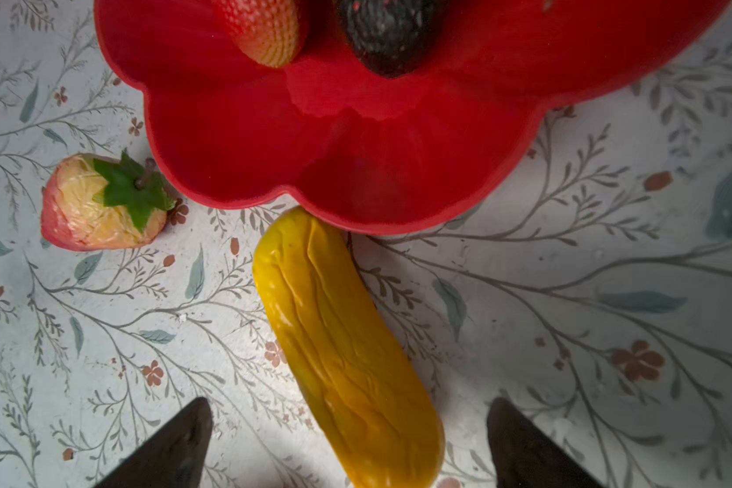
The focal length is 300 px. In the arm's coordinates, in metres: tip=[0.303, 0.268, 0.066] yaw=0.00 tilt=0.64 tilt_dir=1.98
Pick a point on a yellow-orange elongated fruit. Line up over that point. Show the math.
Yellow-orange elongated fruit: pixel (361, 387)
Spot straight below the gripper: (357, 399)
Gap right in the picture ≈ 0.001 m
Gap up in the picture ≈ 0.003 m
Picture right, in the arm's axes = (cos(yaw), sin(yaw)) = (cos(0.00), sin(0.00)) = (1.000, 0.000)
Picture up, in the arm's axes = (-sin(yaw), cos(yaw)) = (0.000, 1.000)
Move = gap right × picture right + gap up × picture up = 0.001 × (1.000, 0.000) + 0.003 × (0.000, 1.000) = (0.001, 0.003) m
Target = tip + move = (0.303, 0.268) + (0.001, 0.003) = (0.304, 0.271) m
Distance to move = √(0.001² + 0.003²) = 0.003 m
Already lined up (within 0.02 m)? 0.003 < 0.02, so yes
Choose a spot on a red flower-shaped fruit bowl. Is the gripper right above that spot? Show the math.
Red flower-shaped fruit bowl: pixel (387, 155)
Spot straight below the gripper: (357, 399)
Gap right in the picture ≈ 0.009 m
Gap up in the picture ≈ 0.093 m
Picture right, in the arm's axes = (cos(yaw), sin(yaw)) = (cos(0.00), sin(0.00)) = (1.000, 0.000)
Picture up, in the arm's axes = (-sin(yaw), cos(yaw)) = (0.000, 1.000)
Move = gap right × picture right + gap up × picture up = 0.009 × (1.000, 0.000) + 0.093 × (0.000, 1.000) = (0.009, 0.093) m
Target = tip + move = (0.303, 0.268) + (0.009, 0.093) = (0.312, 0.361) m
Distance to move = √(0.009² + 0.093²) = 0.093 m
Lined up (within 0.02 m)? 0.093 ≥ 0.02, so no
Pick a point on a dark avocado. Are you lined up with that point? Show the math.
Dark avocado: pixel (390, 21)
Spot straight below the gripper: (357, 399)
Gap right in the picture ≈ 0.016 m
Gap up in the picture ≈ 0.128 m
Picture right, in the arm's axes = (cos(yaw), sin(yaw)) = (cos(0.00), sin(0.00)) = (1.000, 0.000)
Picture up, in the arm's axes = (-sin(yaw), cos(yaw)) = (0.000, 1.000)
Move = gap right × picture right + gap up × picture up = 0.016 × (1.000, 0.000) + 0.128 × (0.000, 1.000) = (0.016, 0.128) m
Target = tip + move = (0.303, 0.268) + (0.016, 0.128) = (0.319, 0.396) m
Distance to move = √(0.016² + 0.128²) = 0.129 m
Lined up (within 0.02 m)? 0.129 ≥ 0.02, so no
